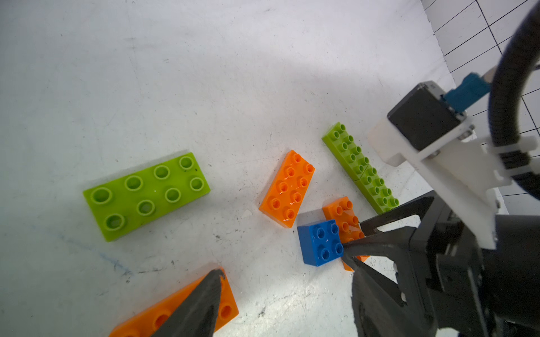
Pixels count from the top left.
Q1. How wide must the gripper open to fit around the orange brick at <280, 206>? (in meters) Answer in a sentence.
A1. The true width of the orange brick at <280, 206> is 0.031 m.

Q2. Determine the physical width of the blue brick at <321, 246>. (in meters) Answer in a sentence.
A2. The true width of the blue brick at <321, 246> is 0.036 m.

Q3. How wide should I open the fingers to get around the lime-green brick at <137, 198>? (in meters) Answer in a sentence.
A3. Measured across, the lime-green brick at <137, 198> comes to 0.030 m.

